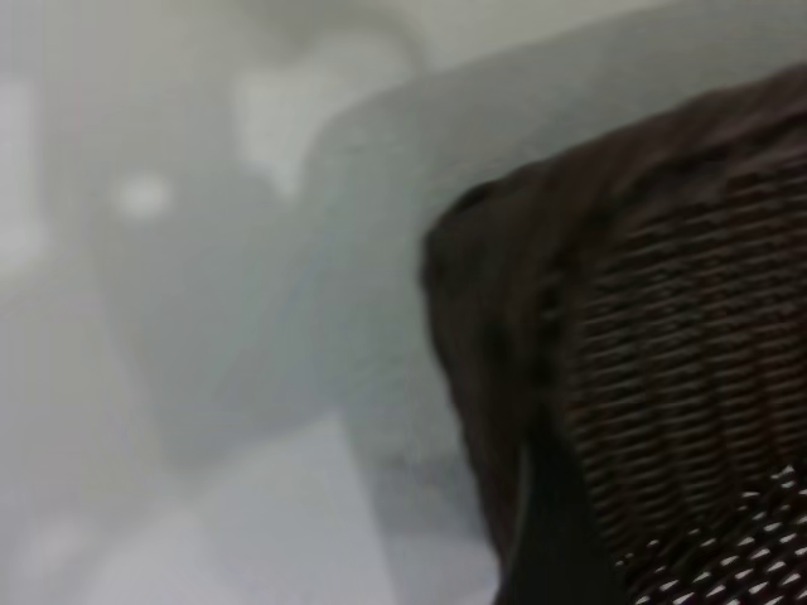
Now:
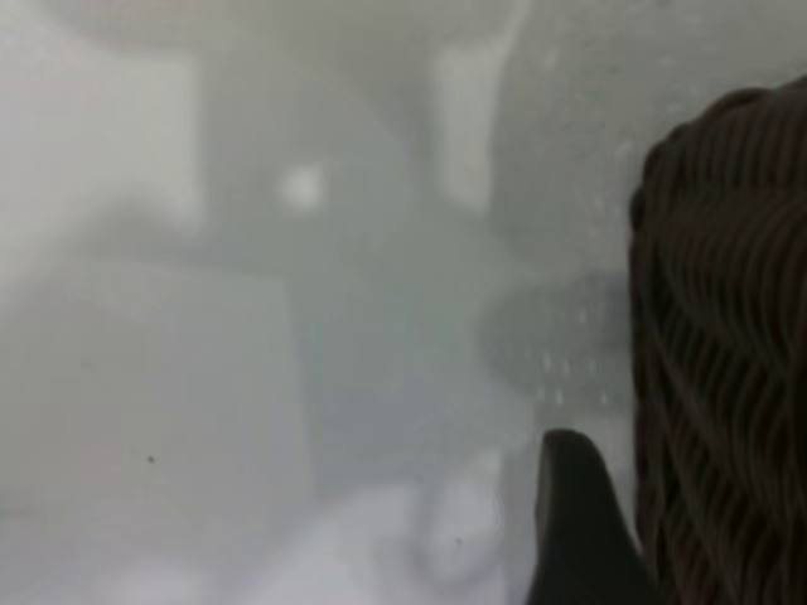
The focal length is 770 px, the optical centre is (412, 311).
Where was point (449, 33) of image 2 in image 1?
[186, 221]
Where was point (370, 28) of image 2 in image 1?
[119, 237]
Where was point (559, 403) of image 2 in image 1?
[368, 467]
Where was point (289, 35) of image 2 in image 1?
[54, 261]
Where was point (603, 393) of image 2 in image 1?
[401, 448]
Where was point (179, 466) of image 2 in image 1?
out of view
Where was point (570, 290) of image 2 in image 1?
[349, 380]
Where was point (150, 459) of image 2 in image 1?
out of view
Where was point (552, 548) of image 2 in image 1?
on the gripper
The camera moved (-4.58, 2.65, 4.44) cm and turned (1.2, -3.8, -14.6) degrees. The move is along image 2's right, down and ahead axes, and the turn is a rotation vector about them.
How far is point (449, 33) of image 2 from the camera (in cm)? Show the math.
In image 1: (186, 221)
Lens distortion: small
With the camera's turn undone = (186, 221) rotated by (-1.2, 3.8, 14.6) degrees = (268, 192)
Parallax in x = 268 - 449 = -181 px
Pixels from centre = 268 - 412 = -144 px
Depth = (focal length * move right - pixels from centre * move ahead) / parallax = (770 * (-4.58) - (-144) * 4.44) / (-181) = (-3526.6 - (-639.36)) / (-181) = -2887.24 / (-181) = 16.0 cm
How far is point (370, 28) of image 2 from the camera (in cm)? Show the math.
In image 1: (119, 237)
Lens distortion: small
With the camera's turn undone = (119, 237) rotated by (-1.2, 3.8, 14.6) degrees = (201, 191)
Parallax in x = 201 - 370 = -169 px
Pixels from centre = 201 - 412 = -211 px
Depth = (focal length * move right - pixels from centre * move ahead) / parallax = (770 * (-4.58) - (-211) * 4.44) / (-169) = (-3526.6 - (-936.84)) / (-169) = -2589.76 / (-169) = 15.3 cm
